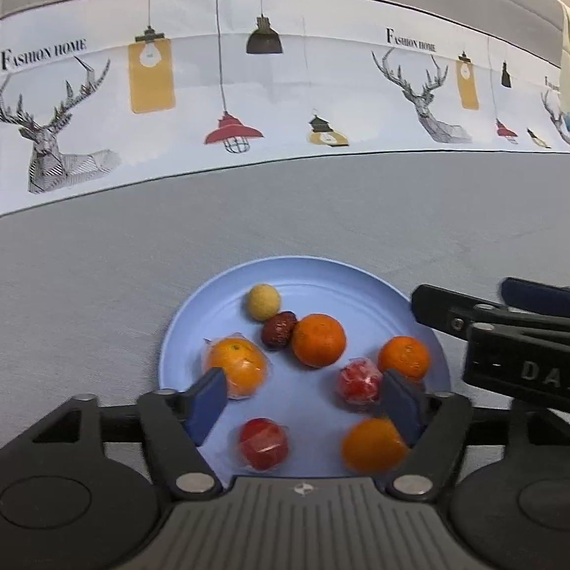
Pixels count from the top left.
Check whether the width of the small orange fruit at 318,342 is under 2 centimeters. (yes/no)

No

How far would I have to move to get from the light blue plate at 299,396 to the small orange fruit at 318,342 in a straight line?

roughly 3.9 centimeters

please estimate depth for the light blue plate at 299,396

That's 24.4 centimeters.

